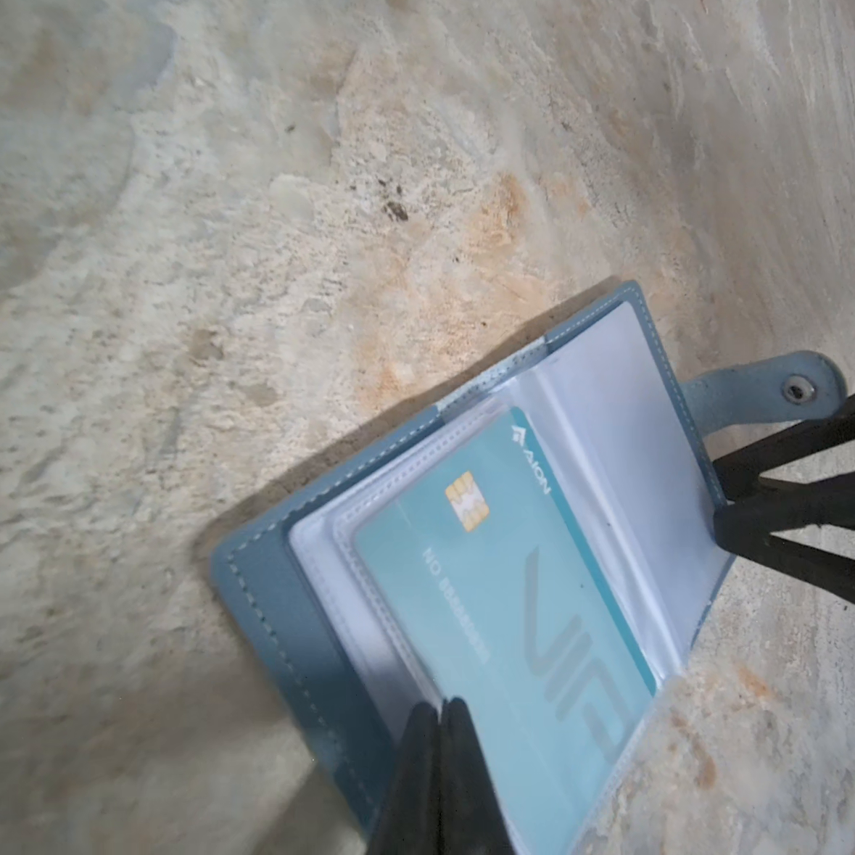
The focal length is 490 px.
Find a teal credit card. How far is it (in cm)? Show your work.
Location: (473, 551)
Endpoints: (432, 468), (608, 777)
Size in the image = √((608 − 432)² + (777 − 468)²) = 356 px
Real size ≈ 8.8 cm
Depth = focal length × real size ÷ size in the image = 490 × 8.8 ÷ 356 = 12.1 cm
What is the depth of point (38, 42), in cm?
8.8
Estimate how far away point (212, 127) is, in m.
0.103
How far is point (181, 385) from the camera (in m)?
0.092
